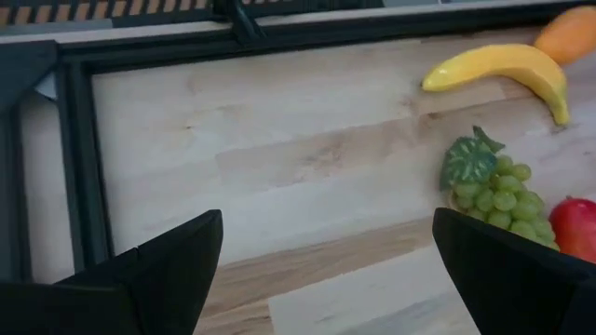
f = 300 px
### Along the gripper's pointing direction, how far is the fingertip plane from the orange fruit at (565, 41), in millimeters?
roughly 289 mm

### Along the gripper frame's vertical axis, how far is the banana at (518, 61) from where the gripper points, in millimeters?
up 56 mm

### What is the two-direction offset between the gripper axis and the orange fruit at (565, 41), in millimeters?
right 302 mm / up 79 mm

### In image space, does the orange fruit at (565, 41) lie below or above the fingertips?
above

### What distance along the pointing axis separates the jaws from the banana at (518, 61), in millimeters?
roughly 264 mm

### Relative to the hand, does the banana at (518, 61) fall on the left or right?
right

